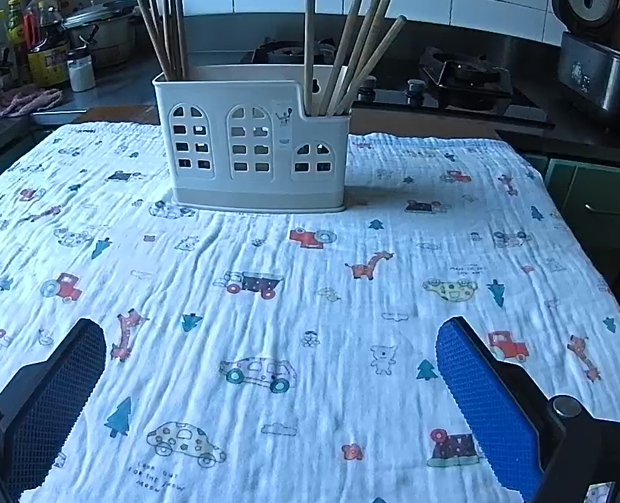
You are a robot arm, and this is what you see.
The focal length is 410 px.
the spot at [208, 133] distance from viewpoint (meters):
0.38
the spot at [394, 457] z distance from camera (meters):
0.23
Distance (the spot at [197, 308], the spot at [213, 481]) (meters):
0.15
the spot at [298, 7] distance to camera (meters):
1.05
